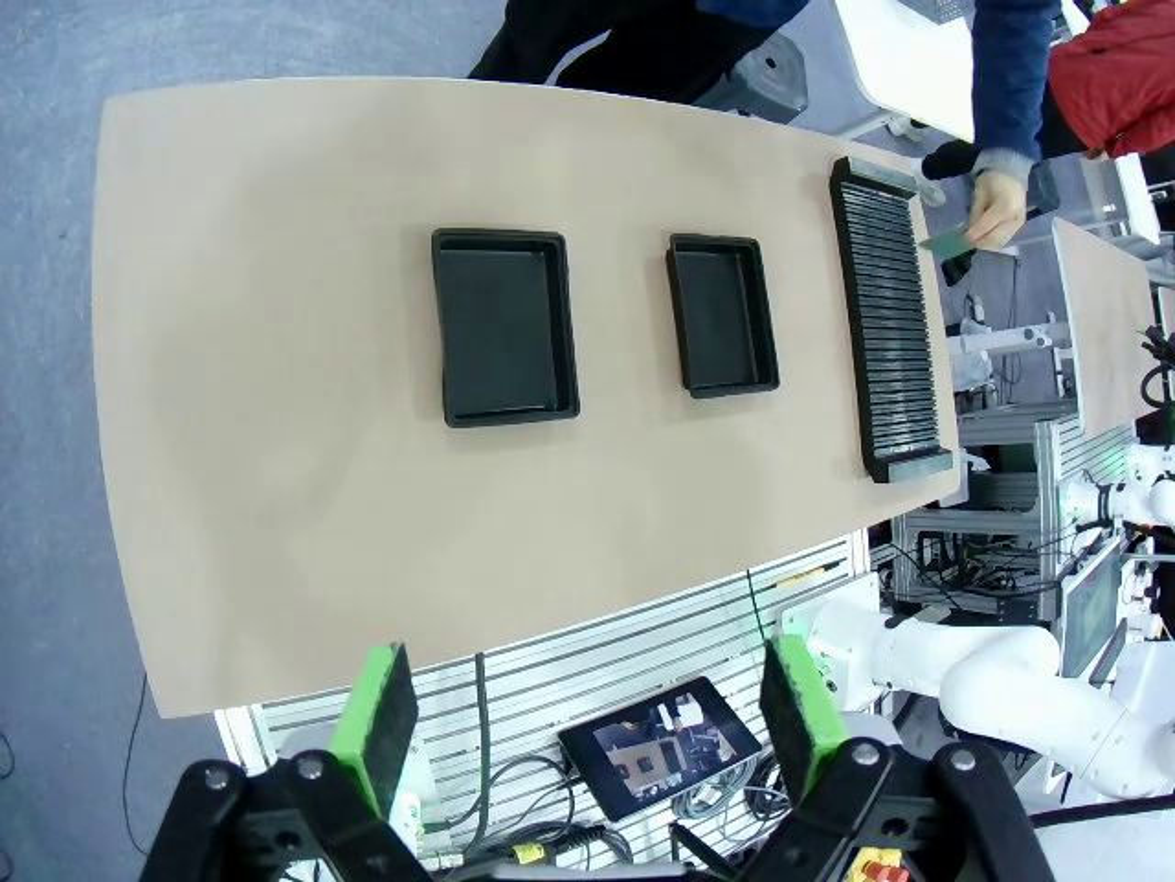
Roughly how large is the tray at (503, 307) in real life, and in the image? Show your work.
Real span ~ 19.1 cm
Edges: (498, 231), (512, 423)
Span in the image = sqrt((512 - 498)**2 + (423 - 231)**2) = 193 px
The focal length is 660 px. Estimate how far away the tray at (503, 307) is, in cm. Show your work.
Distance = focal length * real span / span in the image = 660 * 19.1 / 193 = 65.3 cm
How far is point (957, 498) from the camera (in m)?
2.065
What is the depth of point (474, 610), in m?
0.635
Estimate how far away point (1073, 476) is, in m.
1.638
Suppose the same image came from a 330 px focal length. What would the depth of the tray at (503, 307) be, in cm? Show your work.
Distance = focal length * real span / span in the image = 330 * 19.1 / 193 = 32.7 cm
